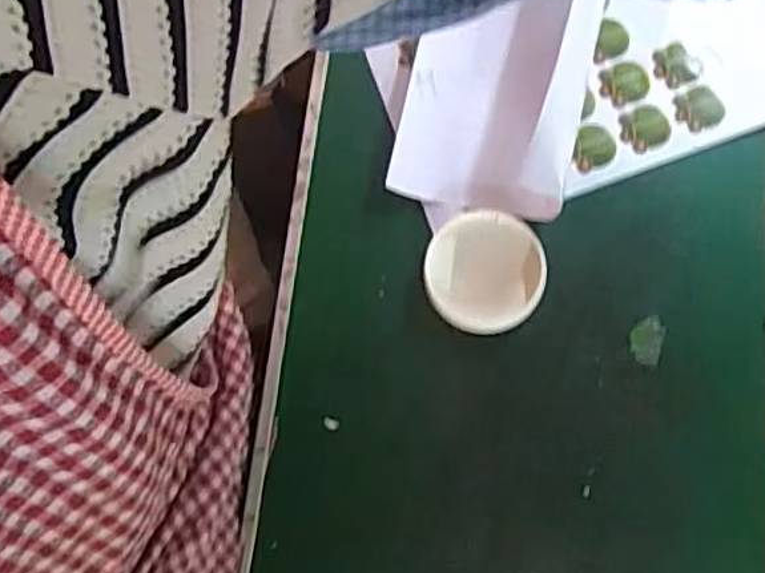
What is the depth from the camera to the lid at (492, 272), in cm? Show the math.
Edges: (484, 209), (484, 336)
True span parallel to the image plane ≈ 8.5 cm
Span in the image = 336 - 209 = 127 px
Focal length ≈ 770 px
Depth = focal length · true span / span in the image = 770 · 8.5 / 127 = 51.5 cm
